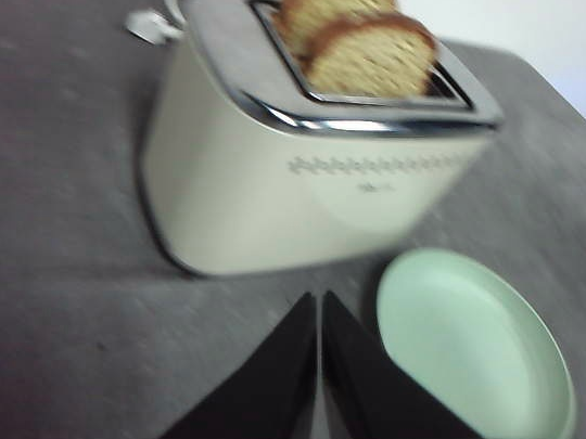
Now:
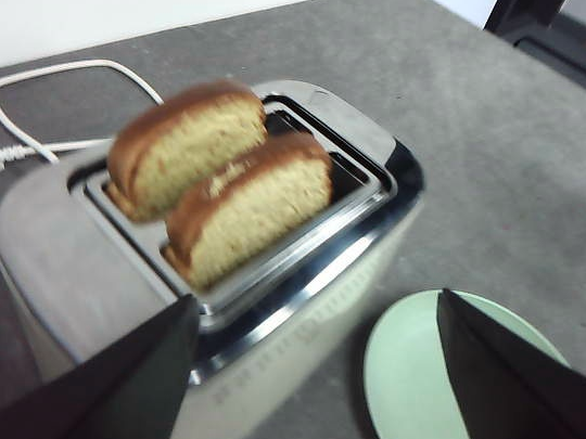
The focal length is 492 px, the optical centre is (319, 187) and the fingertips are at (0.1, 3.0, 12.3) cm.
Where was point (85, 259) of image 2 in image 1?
[244, 35]
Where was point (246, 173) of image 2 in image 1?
[381, 22]
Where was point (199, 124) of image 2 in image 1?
out of view
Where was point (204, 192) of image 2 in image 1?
[347, 21]
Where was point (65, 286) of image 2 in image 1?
[227, 39]
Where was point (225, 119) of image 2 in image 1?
[370, 5]
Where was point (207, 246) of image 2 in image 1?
[331, 64]
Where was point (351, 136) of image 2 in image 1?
[452, 72]
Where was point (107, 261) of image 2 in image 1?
[258, 43]
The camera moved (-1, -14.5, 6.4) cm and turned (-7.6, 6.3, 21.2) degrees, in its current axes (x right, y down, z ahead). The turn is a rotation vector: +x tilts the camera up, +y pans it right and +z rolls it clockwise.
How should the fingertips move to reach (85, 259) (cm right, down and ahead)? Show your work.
Match in image 1: (244, 35)
Lens distortion: small
Without the rotation = (244, 35) rotated by (7.6, -6.3, -21.2) degrees = (117, 7)
Shift in y = 7 - 259 = -252 px
Pixels from centre = 7 - 187 = -180 px
Depth = (focal length × move down - pixels from centre × move ahead) / shift = (492 × (-14.5) - (-180) × 6.4) / (-252) = (-7134 - (-1152)) / (-252) = -5982 / (-252) = 23.7 cm
Right of the camera = (x - centre x) × depth / focal length = (85 - 319) × 23.7 / 492 = -11.3 cm
Down from the camera = (y - centre y) × depth / focal length = (259 - 187) × 23.7 / 492 = 3.5 cm
Offset = (right, down, depth) - fingertips = (-11.3, 3.5, 23.7) - (0.1, 3.0, 12.3) = (-11.4, 0.5, 11.4) cm
Between the fingers? no
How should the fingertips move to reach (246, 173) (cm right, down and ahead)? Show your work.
Match in image 1: (381, 22)
Lens distortion: small
Without the rotation = (381, 22) rotated by (7.6, -6.3, -21.2) degrees = (250, -55)
Shift in y = -55 - 173 = -228 px
Pixels from centre = -55 - 187 = -242 px
Depth = (focal length × move down - pixels from centre × move ahead) / shift = (492 × (-14.5) - (-242) × 6.4) / (-228) = (-7134 - (-1548.8)) / (-228) = -5585.2 / (-228) = 24.5 cm
Right of the camera = (x - centre x) × depth / focal length = (246 - 319) × 24.5 / 492 = -3.6 cm
Down from the camera = (y - centre y) × depth / focal length = (173 - 187) × 24.5 / 492 = -0.7 cm
Offset = (right, down, depth) - fingertips = (-3.6, -0.7, 24.5) - (0.1, 3.0, 12.3) = (-3.7, -3.7, 12.2) cm
Between the fingers? no
